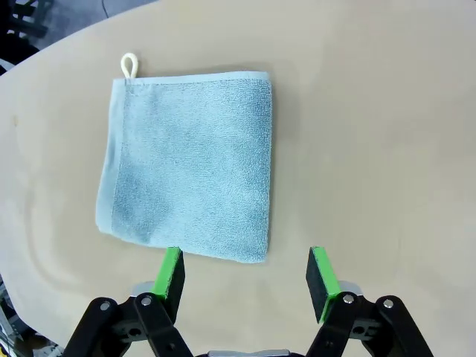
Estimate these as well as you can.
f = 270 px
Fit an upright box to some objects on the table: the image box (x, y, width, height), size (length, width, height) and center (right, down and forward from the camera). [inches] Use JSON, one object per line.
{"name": "light blue towel", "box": [96, 71, 175, 192], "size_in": [7.2, 7.2, 1.5], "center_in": [-2.4, -0.4, 10.1]}

